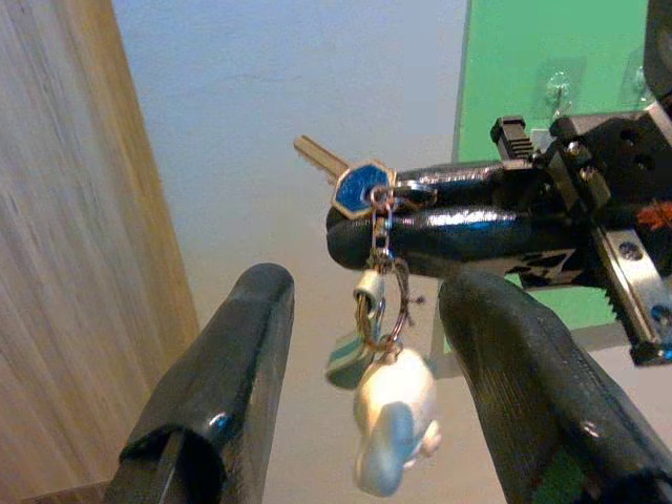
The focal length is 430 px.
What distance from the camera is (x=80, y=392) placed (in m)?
0.690

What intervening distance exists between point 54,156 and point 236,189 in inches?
11.47

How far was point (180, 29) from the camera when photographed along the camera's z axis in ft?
1.088

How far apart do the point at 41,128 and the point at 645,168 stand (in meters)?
0.601

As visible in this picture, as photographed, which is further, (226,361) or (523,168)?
(523,168)

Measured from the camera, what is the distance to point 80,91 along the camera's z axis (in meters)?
0.498

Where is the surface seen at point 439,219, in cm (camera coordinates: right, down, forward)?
(3.2, -1.0, 13.9)

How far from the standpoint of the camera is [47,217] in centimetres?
55.7

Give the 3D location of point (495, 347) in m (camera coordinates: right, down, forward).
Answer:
(0.029, 0.018, 0.080)

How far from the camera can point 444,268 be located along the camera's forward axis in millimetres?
143

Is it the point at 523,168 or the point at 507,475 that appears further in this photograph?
the point at 523,168

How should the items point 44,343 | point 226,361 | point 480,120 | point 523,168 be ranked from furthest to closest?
1. point 44,343
2. point 480,120
3. point 523,168
4. point 226,361

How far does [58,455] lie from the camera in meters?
0.739

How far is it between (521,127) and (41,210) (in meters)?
0.598

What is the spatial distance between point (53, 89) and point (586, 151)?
567 millimetres

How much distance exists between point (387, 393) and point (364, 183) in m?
0.065

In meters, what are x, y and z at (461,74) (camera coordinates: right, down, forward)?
(0.108, -0.160, 0.382)

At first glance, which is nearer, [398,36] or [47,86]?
[398,36]

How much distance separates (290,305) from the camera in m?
0.101

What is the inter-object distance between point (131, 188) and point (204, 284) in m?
0.214

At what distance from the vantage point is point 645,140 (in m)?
0.132

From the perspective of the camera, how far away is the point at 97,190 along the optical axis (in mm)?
554

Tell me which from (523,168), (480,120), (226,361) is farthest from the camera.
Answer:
(480,120)
